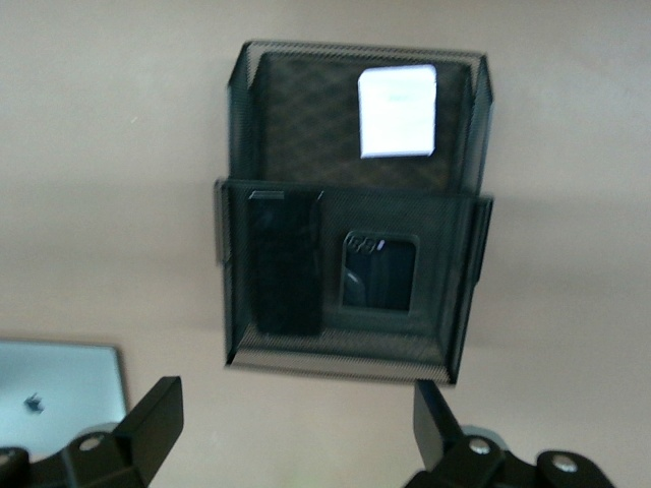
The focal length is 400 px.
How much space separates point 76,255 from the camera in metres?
0.566

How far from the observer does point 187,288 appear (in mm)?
568

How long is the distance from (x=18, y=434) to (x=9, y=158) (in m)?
0.476

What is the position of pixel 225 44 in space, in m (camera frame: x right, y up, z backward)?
(-0.123, 0.242, -0.468)

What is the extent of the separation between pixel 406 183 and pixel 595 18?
0.887 feet

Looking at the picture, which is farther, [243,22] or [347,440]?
[347,440]

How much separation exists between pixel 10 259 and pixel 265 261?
17.27 inches

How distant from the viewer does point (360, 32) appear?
0.453 m

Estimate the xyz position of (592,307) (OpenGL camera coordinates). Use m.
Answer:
(0.359, -0.084, -0.529)

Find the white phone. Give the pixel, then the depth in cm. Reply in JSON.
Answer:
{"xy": [398, 112], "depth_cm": 40.6}

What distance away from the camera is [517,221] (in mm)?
503

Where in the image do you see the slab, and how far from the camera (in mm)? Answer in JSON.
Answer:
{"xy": [287, 264], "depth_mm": 406}

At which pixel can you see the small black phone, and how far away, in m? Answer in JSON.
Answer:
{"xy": [379, 272], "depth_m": 0.402}

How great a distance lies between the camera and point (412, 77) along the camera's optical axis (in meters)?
0.396

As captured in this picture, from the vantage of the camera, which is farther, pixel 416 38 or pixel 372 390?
pixel 372 390

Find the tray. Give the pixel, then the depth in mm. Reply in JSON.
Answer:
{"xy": [356, 49], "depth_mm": 456}

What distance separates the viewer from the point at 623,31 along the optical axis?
1.423 ft

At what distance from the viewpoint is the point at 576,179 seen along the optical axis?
483 millimetres

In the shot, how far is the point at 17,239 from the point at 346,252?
0.499 m

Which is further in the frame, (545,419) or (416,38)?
(545,419)

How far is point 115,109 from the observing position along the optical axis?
501 mm
